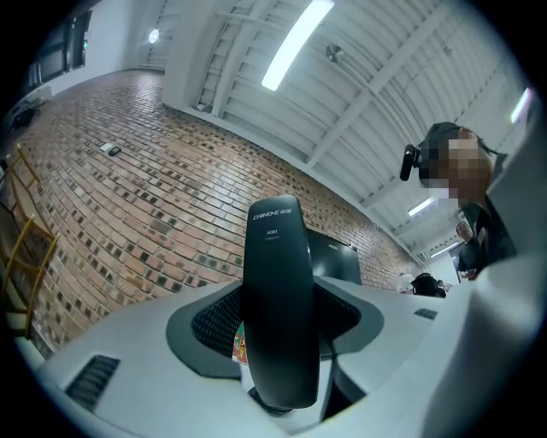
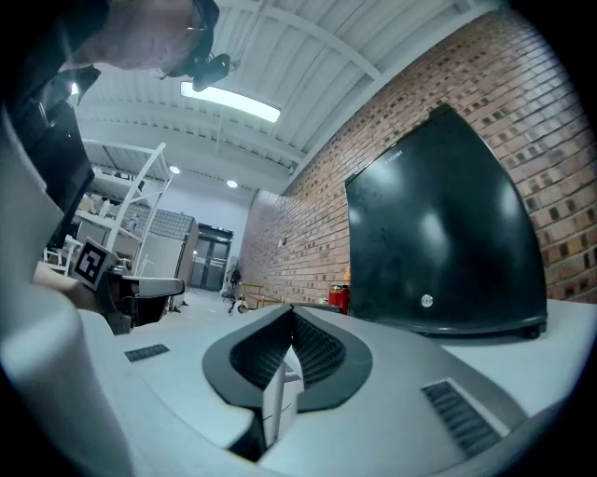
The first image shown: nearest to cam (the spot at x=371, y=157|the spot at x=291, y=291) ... The spot at x=291, y=291.
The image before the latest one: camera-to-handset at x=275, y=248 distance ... 4.2 inches.
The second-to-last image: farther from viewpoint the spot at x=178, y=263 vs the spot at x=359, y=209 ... The spot at x=359, y=209.
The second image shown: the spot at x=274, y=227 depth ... 79.7 inches.
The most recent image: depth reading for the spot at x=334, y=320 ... 3.3 inches.
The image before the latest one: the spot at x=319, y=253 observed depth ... 18.0 inches.
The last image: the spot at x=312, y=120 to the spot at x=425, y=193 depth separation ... 49.2 inches.
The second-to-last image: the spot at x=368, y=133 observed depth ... 53.0 inches.
